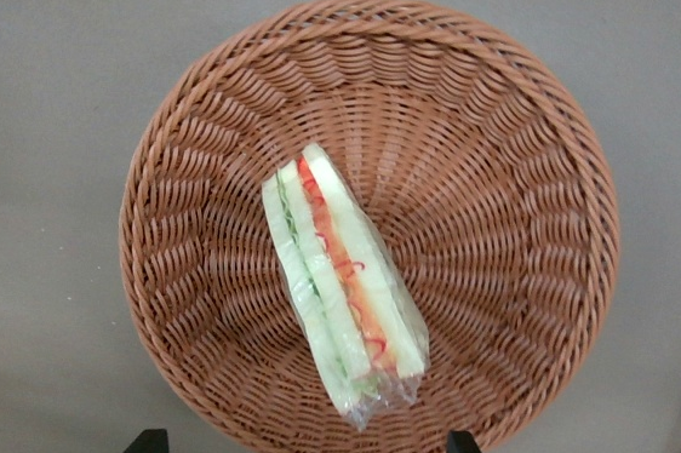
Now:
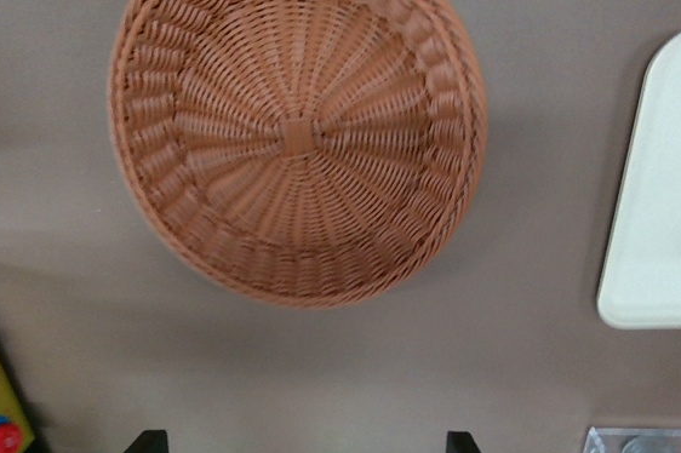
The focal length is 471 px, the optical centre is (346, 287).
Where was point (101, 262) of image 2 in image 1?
[53, 362]
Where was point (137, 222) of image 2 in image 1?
[117, 322]
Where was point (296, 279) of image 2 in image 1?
[319, 434]
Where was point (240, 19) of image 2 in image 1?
[322, 111]
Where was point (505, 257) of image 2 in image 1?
[573, 438]
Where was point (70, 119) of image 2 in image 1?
[63, 181]
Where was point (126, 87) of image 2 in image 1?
[158, 164]
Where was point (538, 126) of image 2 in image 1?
[642, 297]
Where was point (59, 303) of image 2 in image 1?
out of view
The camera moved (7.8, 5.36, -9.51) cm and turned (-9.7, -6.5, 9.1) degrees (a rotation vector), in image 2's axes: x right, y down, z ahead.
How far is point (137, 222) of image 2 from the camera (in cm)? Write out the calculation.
In image 1: (117, 322)
Lens distortion: small
Corrected for the turn = (117, 322) rotated by (9.7, 6.5, -9.1) degrees = (182, 273)
Shift in y = 273 - 222 = 51 px
Pixels from centre = 273 - 287 = -14 px
Depth = (focal length · move down - pixels from centre · move ahead) / shift = (471 · 5.36 - (-14) · (-9.51)) / 51 = (2524.56 - 133.14) / 51 = 2391.42 / 51 = 46.9 cm
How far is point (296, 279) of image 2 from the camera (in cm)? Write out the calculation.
In image 1: (319, 434)
Lens distortion: small
Corrected for the turn = (319, 434) rotated by (9.7, 6.5, -9.1) degrees = (389, 349)
Shift in x = 389 - 296 = 93 px
Pixels from centre = 389 - 346 = 43 px
Depth = (focal length · move right - pixels from centre · move ahead) / shift = (471 · 7.8 - 43 · (-9.51)) / 93 = (3673.8 - (-408.93)) / 93 = 4082.73 / 93 = 43.9 cm
